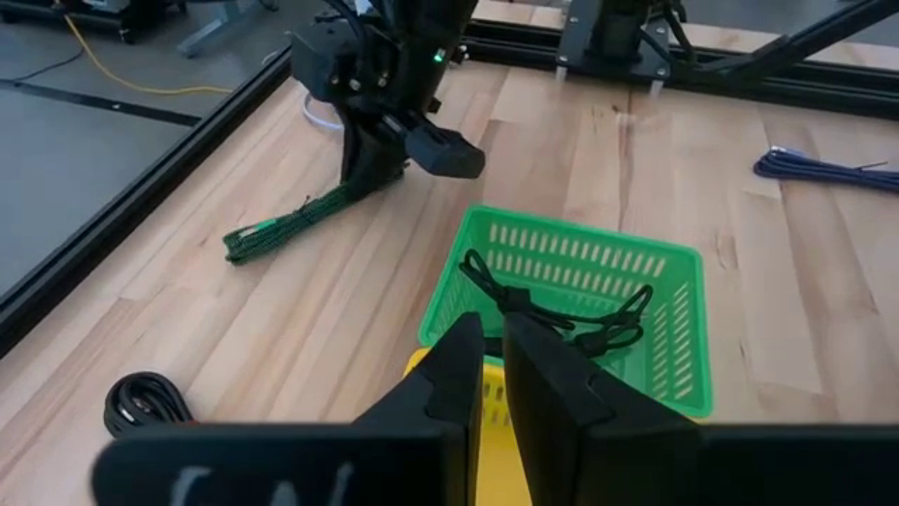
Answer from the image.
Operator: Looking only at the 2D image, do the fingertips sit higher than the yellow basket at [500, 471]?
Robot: Yes
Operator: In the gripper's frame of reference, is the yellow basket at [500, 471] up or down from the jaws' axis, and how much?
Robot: Down 14.4 centimeters
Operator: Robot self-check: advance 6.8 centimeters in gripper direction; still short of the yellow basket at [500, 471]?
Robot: Yes
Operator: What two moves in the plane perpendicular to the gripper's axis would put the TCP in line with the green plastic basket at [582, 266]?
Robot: Right 7.8 centimeters; down 5.8 centimeters
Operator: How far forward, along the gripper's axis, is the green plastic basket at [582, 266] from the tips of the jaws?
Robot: 19.7 centimeters
